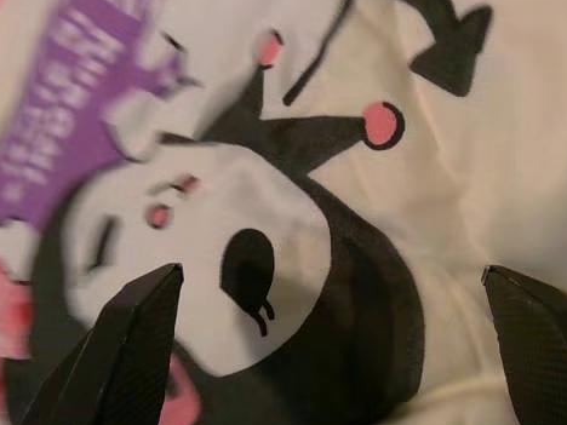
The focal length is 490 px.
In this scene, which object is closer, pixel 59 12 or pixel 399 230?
pixel 399 230

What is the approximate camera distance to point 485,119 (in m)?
0.110

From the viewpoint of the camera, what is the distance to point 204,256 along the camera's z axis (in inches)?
5.70

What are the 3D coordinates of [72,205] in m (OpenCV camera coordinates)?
(-0.079, -0.003, 0.184)

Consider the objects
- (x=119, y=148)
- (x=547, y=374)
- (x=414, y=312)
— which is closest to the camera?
(x=547, y=374)

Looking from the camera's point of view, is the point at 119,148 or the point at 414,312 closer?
the point at 414,312

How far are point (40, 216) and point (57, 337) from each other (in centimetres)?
4.8

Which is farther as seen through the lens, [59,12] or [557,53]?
[59,12]

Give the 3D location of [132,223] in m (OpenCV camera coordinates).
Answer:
(-0.050, 0.004, 0.164)

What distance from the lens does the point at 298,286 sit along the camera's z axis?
12.9 centimetres

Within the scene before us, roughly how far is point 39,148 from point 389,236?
0.505ft

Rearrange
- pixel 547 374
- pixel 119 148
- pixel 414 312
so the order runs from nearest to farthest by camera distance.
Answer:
pixel 547 374 → pixel 414 312 → pixel 119 148

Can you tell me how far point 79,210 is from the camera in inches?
7.15

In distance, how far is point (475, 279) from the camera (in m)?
0.110

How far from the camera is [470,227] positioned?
0.363ft

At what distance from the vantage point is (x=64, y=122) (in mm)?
196

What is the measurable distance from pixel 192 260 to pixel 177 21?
0.084 metres

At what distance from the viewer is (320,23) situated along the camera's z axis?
135mm

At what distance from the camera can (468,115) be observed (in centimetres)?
11.3

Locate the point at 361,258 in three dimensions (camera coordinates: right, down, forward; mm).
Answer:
(19, 11, 122)

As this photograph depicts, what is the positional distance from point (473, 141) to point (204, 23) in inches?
3.81

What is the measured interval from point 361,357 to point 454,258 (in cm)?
3.3

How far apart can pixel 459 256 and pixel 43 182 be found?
0.161 meters
